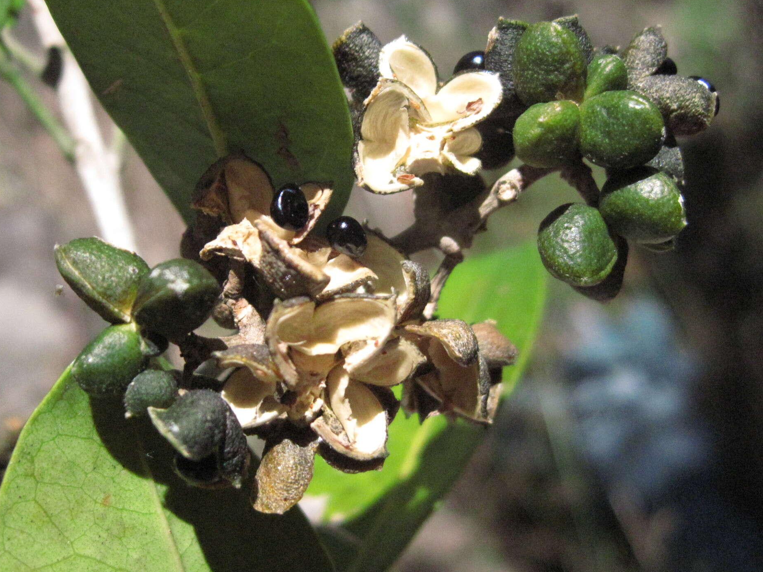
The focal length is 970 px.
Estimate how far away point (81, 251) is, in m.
0.080
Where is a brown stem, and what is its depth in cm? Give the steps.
Pixel: (466, 214)
Edges: (401, 251), (547, 168)
Span in the image = sqrt((547 - 401)**2 + (251 - 168)**2) = 168 px
Physical span ~ 1.6 cm
Depth = focal length * physical span / span in the image = 970 * 1.6 / 168 = 9.2 cm
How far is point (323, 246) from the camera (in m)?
0.086
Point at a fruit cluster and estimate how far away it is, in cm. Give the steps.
Pixel: (278, 341)
Edges: (66, 280), (496, 378)
Span in the image = sqrt((496 - 66)**2 + (378 - 280)**2) = 441 px
Physical span ~ 3.8 cm
Depth = focal length * physical span / span in the image = 970 * 3.8 / 441 = 8.4 cm
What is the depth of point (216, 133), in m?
0.093
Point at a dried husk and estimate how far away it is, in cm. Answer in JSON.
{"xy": [352, 418], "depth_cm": 8.4}
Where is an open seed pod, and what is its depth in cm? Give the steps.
Pixel: (420, 120)
Edges: (363, 185), (467, 71)
Span in the image = sqrt((467 - 363)**2 + (185 - 71)**2) = 154 px
Physical span ~ 1.4 cm
Depth = focal length * physical span / span in the image = 970 * 1.4 / 154 = 8.8 cm
